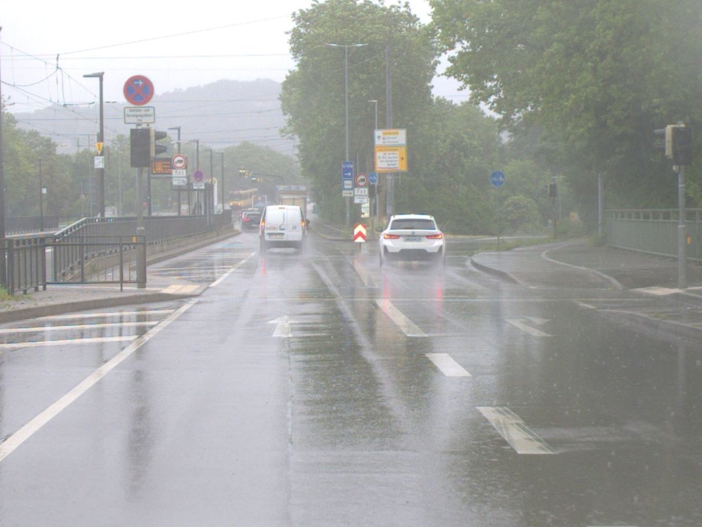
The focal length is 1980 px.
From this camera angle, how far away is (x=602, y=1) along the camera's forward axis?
6770cm

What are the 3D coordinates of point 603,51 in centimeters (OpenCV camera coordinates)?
(867, -722, 6821)

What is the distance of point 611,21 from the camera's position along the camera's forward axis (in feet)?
223

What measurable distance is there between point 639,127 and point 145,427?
28749 millimetres

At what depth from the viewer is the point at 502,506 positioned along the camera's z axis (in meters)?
10.4

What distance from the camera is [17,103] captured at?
34737 millimetres

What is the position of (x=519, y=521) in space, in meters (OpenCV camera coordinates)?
(0.85, 1.29, 10.03)

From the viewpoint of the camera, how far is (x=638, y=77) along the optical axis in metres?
63.3

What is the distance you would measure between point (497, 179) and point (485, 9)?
9.90m

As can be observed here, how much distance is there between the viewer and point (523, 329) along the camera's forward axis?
74.8m

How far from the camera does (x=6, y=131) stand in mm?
37557

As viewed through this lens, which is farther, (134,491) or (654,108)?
(654,108)

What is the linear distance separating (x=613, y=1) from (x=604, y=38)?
7.83 ft

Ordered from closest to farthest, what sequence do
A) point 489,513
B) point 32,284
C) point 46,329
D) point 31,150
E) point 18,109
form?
point 489,513
point 46,329
point 32,284
point 18,109
point 31,150

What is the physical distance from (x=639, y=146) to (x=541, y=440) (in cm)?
5155

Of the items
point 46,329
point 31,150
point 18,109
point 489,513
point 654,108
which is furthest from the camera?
point 654,108

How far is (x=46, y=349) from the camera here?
22.0 m

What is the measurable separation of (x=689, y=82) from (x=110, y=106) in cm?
2841

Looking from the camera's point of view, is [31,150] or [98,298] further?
[31,150]

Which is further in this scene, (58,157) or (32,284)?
(58,157)

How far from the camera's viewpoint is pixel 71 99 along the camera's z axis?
3761 centimetres

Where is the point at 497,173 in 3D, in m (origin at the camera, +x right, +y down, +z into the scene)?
(5.55, -3.38, 74.94)

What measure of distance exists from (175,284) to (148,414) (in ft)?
9.88
